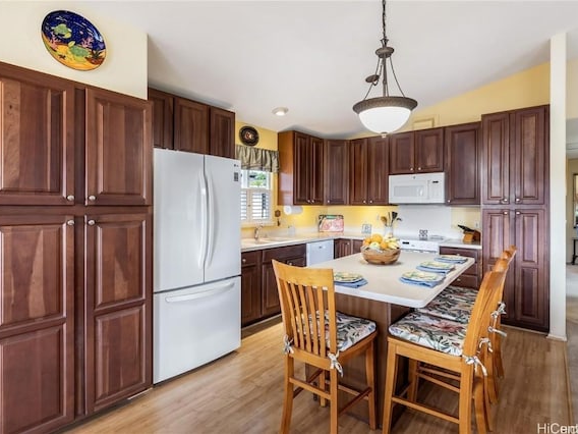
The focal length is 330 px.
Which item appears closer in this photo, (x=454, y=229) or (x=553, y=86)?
(x=553, y=86)

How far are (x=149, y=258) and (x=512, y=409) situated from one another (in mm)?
2598

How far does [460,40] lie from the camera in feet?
9.87

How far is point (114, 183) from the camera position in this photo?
208cm

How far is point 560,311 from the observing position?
3243mm

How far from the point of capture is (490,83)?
4.11 m

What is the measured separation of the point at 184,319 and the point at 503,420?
2.24 m

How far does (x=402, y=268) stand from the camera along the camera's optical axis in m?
2.41

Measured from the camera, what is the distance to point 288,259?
4.04 metres

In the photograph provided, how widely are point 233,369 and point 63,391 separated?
1190 mm

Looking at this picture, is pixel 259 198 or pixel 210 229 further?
pixel 259 198

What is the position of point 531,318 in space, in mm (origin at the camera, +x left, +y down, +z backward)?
(-2566, 1070, -3414)

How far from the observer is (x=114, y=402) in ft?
6.97

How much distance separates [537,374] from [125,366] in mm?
3056

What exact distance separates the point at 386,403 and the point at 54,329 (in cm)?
190

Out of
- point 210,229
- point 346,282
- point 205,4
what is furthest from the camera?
point 210,229

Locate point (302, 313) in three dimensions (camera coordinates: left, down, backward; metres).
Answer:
(-0.08, 0.52, -1.76)

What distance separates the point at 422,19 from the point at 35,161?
2.91 metres

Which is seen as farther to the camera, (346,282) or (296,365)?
(296,365)

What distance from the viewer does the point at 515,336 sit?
3306 millimetres

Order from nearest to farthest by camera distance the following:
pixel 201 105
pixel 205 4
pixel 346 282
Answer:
pixel 346 282 < pixel 205 4 < pixel 201 105

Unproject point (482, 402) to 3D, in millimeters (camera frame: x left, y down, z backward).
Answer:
(-1064, 1019, -1778)

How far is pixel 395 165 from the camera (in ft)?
15.2
